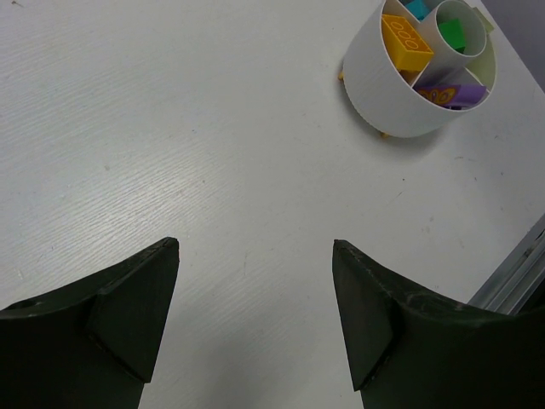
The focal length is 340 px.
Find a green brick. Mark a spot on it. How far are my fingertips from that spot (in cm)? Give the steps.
Where the fingertips would meet: pixel (254, 245), depth: about 14.9 cm
Green brick: pixel (451, 30), depth: about 32.4 cm
Forward = object depth - fingertip depth = 32.4 - 14.9 = 17.5 cm
Right of the fingertips: about 18.7 cm
Down from the fingertips: about -19.1 cm
Total distance = sqrt(forward^2 + right^2 + down^2) = sqrt(17.5^2 + 18.7^2 + (-19.1)^2) = 31.9 cm
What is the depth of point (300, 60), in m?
0.398
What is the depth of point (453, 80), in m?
0.356
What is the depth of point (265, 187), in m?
0.353
